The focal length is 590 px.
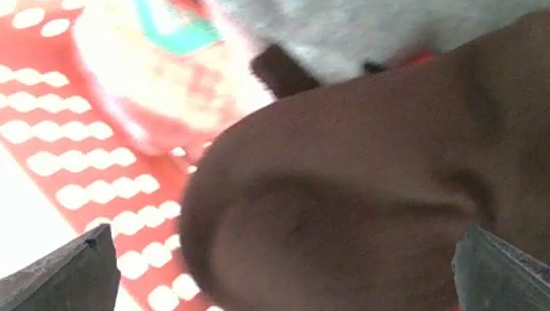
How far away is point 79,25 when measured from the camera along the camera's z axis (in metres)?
0.236

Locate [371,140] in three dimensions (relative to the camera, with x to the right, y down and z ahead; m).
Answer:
(0.026, -0.004, 0.159)

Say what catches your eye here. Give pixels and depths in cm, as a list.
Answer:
- loose dark brown sock [473,200]: 15.2 cm

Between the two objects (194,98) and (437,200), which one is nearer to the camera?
(437,200)

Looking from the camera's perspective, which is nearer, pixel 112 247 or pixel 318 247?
pixel 112 247

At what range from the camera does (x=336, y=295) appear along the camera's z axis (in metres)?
0.167

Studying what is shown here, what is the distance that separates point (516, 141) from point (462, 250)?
0.031 m

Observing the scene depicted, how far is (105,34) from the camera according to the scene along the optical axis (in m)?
0.231

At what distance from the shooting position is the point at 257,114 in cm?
16.8

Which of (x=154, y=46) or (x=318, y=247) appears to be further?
(x=154, y=46)

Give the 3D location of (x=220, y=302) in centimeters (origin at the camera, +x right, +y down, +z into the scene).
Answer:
(-1.7, 4.6, 18.3)

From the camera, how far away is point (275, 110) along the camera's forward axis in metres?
0.166

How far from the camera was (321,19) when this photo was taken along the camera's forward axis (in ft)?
0.525

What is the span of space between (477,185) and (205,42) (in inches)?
4.65

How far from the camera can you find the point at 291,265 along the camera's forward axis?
6.77 inches

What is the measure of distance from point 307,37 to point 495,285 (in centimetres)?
7.9

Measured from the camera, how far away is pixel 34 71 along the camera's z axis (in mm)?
231

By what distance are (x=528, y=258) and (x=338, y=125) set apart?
0.064 metres
